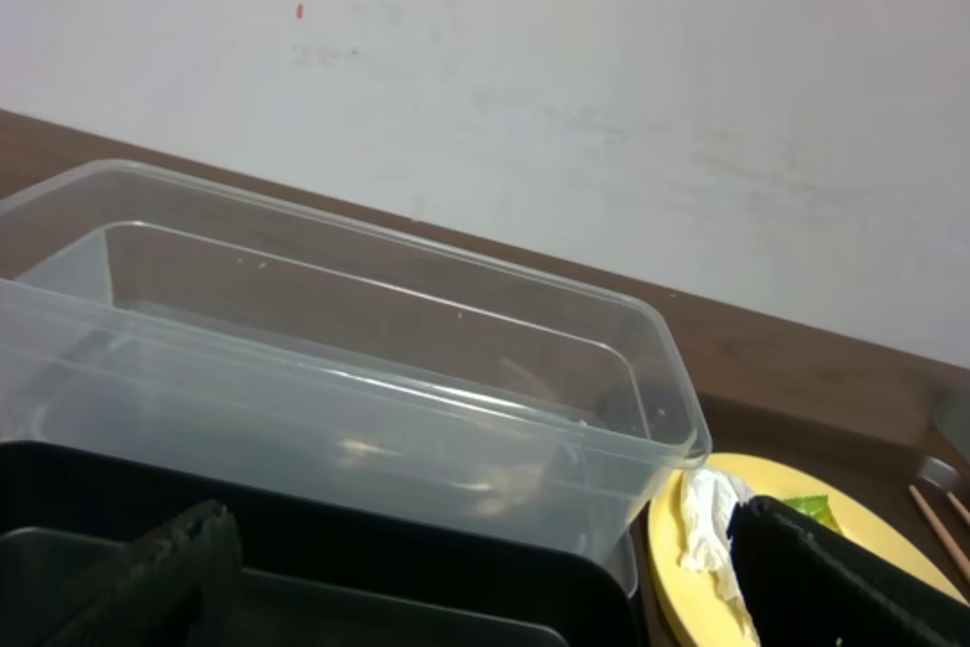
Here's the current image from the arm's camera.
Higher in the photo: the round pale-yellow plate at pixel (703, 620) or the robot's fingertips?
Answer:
the robot's fingertips
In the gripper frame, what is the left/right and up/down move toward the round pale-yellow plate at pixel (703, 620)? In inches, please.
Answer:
right by 4.3 inches, then down by 7.2 inches
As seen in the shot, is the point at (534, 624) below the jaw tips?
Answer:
yes
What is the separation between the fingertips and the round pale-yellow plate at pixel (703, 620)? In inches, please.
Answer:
9.6 inches
